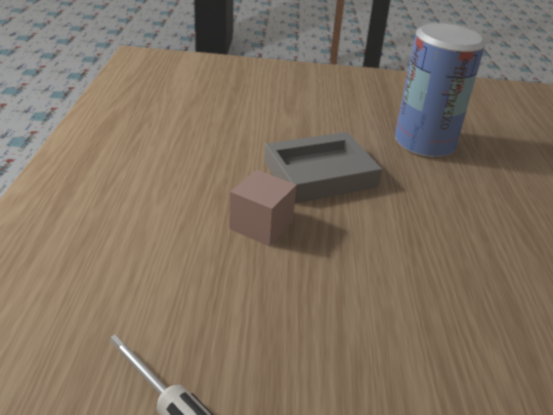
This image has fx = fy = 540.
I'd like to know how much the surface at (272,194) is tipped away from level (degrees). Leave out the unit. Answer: 0
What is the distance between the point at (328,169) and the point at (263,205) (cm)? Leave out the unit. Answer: 9.7
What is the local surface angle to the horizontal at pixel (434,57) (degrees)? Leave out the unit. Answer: 90
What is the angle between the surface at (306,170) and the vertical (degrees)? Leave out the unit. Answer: 90
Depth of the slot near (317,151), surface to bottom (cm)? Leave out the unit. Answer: 1.1
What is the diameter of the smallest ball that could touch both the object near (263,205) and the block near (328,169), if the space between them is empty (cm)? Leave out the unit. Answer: 2.0
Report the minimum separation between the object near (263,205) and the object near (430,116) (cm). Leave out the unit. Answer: 16.8
